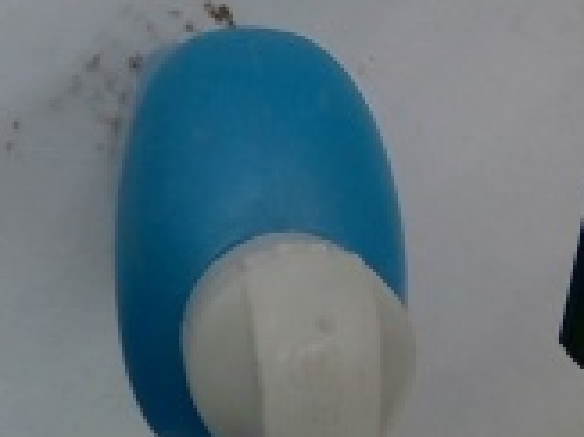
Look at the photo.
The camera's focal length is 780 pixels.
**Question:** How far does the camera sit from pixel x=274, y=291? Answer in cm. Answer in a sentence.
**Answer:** Pixel x=274, y=291 sits 10.5 cm from the camera.

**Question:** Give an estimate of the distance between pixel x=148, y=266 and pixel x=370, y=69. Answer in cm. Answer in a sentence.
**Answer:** The distance of pixel x=148, y=266 from pixel x=370, y=69 is about 19.1 cm.

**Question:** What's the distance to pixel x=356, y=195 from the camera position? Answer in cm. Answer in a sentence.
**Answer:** Looking through the camera, pixel x=356, y=195 is about 12.9 cm away.

